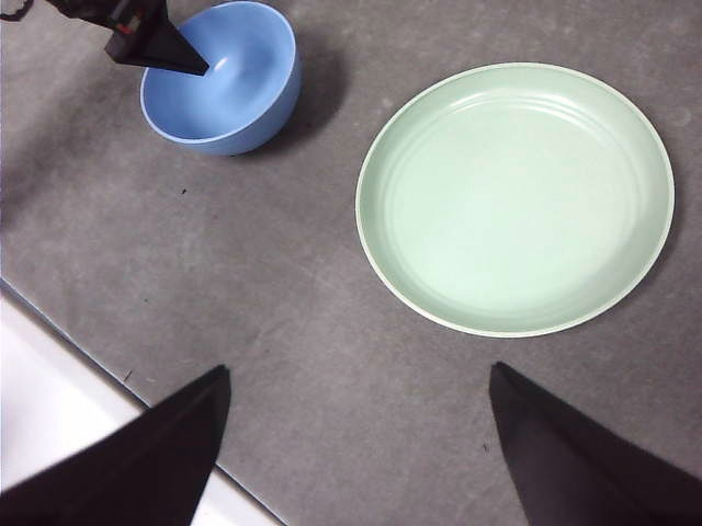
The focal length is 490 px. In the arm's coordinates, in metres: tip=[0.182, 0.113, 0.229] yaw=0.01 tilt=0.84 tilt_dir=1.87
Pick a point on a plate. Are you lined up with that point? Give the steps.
Plate: pixel (516, 197)
Where the gripper would land, going straight down: (459, 444)
Error right in the picture ≈ 0.053 m
Error up in the picture ≈ 0.162 m
Picture right, in the arm's axes = (cos(yaw), sin(yaw)) = (cos(0.01), sin(0.01)) = (1.000, 0.010)
Picture up, in the arm's axes = (-sin(yaw), cos(yaw)) = (-0.010, 1.000)
Move = error right * picture right + error up * picture up = 0.053 * (1.000, 0.010) + 0.162 * (-0.010, 1.000) = (0.051, 0.163) m
Goal = tip + move = (0.182, 0.113) + (0.051, 0.163) = (0.233, 0.276) m
Distance to move = sqrt(0.051^2 + 0.163^2) = 0.171 m
Lined up (within 0.02 m)? 0.171 >= 0.02, so no
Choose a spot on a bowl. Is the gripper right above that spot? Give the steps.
Bowl: pixel (236, 66)
Where the gripper would land, going straight down: (459, 444)
Error right in the picture ≈ -0.166 m
Error up in the picture ≈ 0.313 m
Picture right, in the arm's axes = (cos(yaw), sin(yaw)) = (cos(0.01), sin(0.01)) = (1.000, 0.010)
Picture up, in the arm's axes = (-sin(yaw), cos(yaw)) = (-0.010, 1.000)
Move = error right * picture right + error up * picture up = -0.166 * (1.000, 0.010) + 0.313 * (-0.010, 1.000) = (-0.169, 0.311) m
Goal = tip + move = (0.182, 0.113) + (-0.169, 0.311) = (0.013, 0.424) m
Distance to move = sqrt((-0.169)^2 + 0.311^2) = 0.354 m
Lined up (within 0.02 m)? 0.354 >= 0.02, so no
